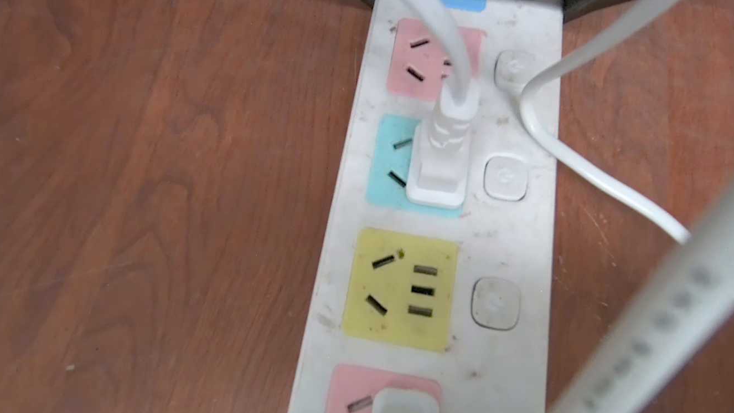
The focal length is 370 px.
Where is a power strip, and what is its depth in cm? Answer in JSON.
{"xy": [432, 294], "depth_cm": 12.6}
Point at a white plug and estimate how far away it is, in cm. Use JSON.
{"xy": [439, 167], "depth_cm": 12.7}
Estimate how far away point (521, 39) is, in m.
0.16
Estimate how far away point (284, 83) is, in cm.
17.6
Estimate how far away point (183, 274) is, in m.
0.15
